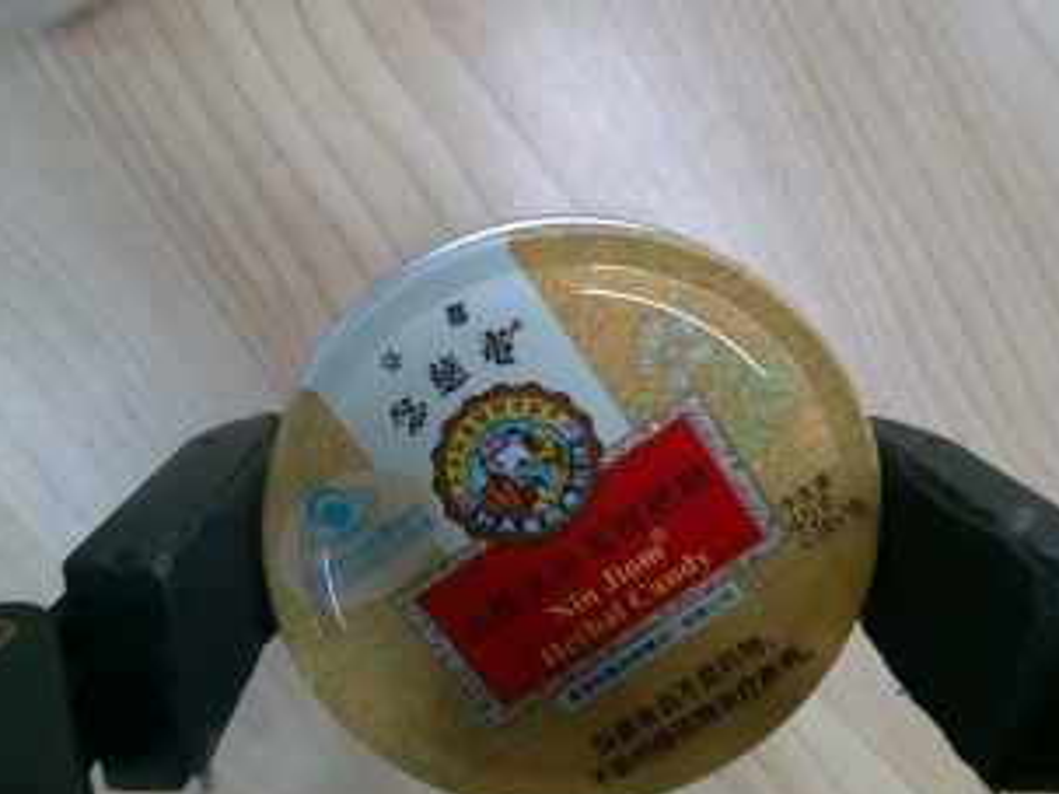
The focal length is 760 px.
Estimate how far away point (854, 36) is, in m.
0.148
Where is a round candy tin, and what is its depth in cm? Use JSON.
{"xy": [571, 508], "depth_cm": 7.8}
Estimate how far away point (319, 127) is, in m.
0.145
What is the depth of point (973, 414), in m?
0.166
